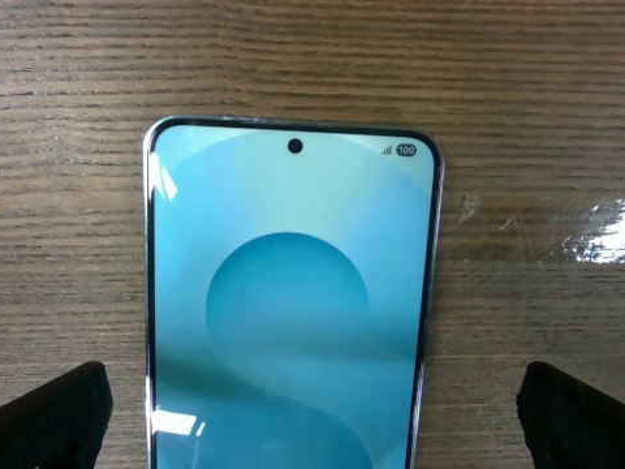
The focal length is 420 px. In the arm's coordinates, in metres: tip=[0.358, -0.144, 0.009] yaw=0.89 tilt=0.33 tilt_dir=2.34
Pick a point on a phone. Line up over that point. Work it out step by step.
Phone: at (291, 300)
Spot straight below the gripper: (313, 354)
Error right in the image ≈ -0.006 m
Error up in the image ≈ 0.016 m
Image right, in the arm's axes = (cos(yaw), sin(yaw)) = (cos(0.89), sin(0.89)) = (0.629, 0.777)
Image up, in the arm's axes = (-sin(yaw), cos(yaw)) = (-0.777, 0.629)
Move = error right * image right + error up * image up = -0.006 * (0.629, 0.777) + 0.016 * (-0.777, 0.629) = (-0.016, 0.005) m
Goal = tip + move = (0.358, -0.144) + (-0.016, 0.005) = (0.342, -0.139) m
Distance to move = sqrt((-0.016)^2 + 0.005^2) = 0.017 m
Lined up to begin with (within 0.02 m)? 0.017 < 0.02, so yes
